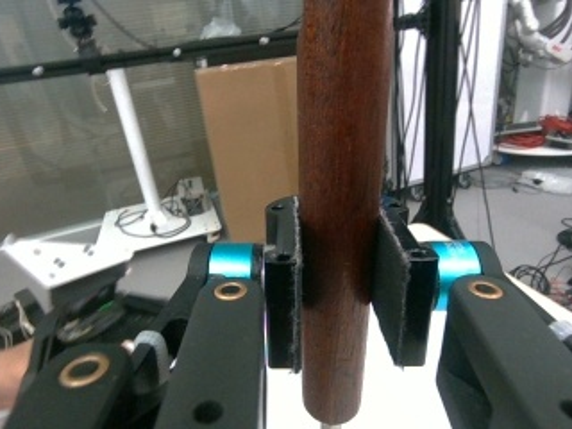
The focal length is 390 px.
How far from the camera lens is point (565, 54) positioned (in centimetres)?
237.2

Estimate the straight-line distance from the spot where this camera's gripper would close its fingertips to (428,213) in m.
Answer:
1.528

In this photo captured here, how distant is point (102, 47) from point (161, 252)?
1.276m

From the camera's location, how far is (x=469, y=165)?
249.8 centimetres

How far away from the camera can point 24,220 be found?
2387 mm

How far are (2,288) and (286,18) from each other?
225.1 cm

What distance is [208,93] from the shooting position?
5.957 feet

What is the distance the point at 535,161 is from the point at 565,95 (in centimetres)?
54.3

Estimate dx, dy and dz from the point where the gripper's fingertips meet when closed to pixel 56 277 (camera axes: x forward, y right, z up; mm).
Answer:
(176, -180, -41)

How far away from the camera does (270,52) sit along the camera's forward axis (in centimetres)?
195.3

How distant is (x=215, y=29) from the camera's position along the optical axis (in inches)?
80.81

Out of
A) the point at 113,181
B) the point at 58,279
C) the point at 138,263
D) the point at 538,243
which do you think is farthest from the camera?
the point at 113,181

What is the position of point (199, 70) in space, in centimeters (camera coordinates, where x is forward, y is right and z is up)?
(181.2, -40.2, 67.1)

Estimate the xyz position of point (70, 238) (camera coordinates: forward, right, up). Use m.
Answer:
(2.410, -1.327, -0.149)

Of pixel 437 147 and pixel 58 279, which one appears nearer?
pixel 58 279

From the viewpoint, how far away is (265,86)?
183.7 centimetres

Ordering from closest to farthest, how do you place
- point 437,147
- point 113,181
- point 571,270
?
point 437,147
point 571,270
point 113,181

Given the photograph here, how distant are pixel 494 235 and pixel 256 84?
140.1cm

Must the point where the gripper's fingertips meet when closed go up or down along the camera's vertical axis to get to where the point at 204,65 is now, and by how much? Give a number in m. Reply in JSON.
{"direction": "up", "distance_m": 0.757}

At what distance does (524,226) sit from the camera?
1.975 m

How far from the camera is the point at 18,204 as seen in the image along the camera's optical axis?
7.696ft

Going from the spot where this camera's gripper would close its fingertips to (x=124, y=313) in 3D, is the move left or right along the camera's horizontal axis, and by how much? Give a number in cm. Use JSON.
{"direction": "left", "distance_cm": 14.3}

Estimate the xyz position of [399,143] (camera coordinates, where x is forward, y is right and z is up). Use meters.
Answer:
(1.343, 0.396, 0.246)

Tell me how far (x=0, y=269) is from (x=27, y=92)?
39.57 inches

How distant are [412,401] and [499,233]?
182.8 cm

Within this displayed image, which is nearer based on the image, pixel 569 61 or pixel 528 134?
pixel 569 61
